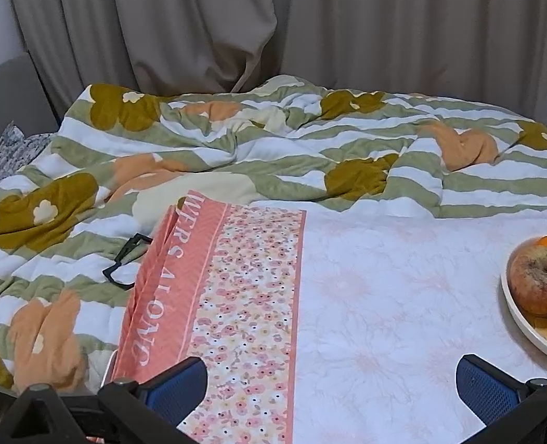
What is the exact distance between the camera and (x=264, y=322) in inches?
15.47

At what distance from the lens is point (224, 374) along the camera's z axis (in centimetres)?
34.9

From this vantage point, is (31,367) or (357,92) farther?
(357,92)

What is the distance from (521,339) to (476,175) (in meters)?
0.693

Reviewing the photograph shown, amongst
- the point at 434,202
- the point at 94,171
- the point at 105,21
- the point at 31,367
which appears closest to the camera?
the point at 31,367

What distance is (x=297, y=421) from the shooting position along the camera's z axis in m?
0.304

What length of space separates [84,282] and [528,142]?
128.0cm

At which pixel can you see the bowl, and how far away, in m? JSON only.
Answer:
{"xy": [517, 309], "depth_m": 0.323}

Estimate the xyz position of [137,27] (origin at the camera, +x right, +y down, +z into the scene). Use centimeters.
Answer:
(-53.8, -75.1, 129.3)

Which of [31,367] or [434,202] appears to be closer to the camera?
[31,367]

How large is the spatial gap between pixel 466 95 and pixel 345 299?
1.430 metres

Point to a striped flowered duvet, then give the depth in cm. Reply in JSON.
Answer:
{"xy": [277, 159], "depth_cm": 99.9}

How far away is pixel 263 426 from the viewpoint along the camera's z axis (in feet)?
0.997

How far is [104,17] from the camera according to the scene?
129.1 cm

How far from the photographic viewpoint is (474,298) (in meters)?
0.382

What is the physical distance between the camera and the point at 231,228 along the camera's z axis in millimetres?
531

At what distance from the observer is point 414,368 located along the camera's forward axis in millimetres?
328

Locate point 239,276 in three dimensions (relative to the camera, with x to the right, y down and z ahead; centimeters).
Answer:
(-4.0, 6.2, 45.0)

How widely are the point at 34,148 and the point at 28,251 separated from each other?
1.813 ft
